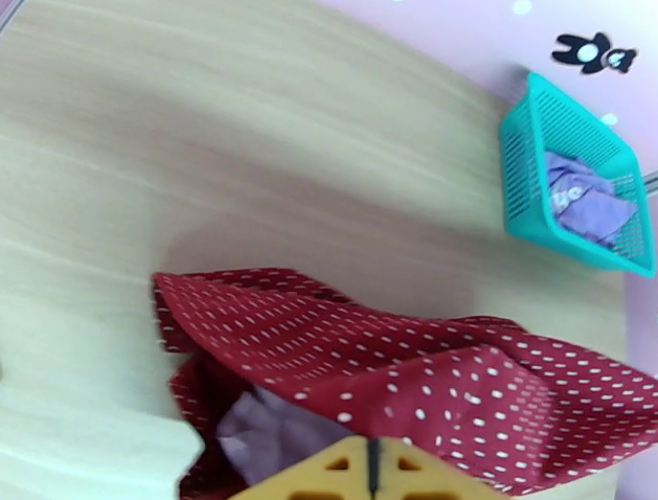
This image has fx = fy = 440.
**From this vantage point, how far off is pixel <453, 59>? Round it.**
0.62 meters

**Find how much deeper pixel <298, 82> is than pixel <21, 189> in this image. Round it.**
0.16 meters

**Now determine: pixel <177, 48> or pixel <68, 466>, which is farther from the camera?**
Pixel <177, 48>

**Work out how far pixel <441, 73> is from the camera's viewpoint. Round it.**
0.62 meters

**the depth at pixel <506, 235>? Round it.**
0.59 meters

